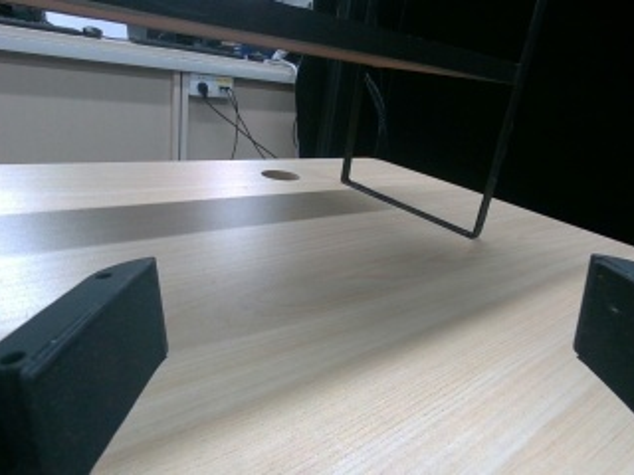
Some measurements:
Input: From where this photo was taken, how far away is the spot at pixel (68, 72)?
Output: Roughly 1.456 m from the viewpoint.
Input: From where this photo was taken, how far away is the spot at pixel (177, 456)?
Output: Roughly 0.156 m from the viewpoint.
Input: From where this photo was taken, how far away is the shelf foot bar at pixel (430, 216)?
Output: Roughly 0.493 m from the viewpoint.
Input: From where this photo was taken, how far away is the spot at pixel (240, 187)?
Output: Roughly 0.512 m from the viewpoint.
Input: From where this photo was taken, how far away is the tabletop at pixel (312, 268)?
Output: Roughly 0.326 m from the viewpoint.
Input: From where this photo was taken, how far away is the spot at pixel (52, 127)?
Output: Roughly 1.487 m from the viewpoint.
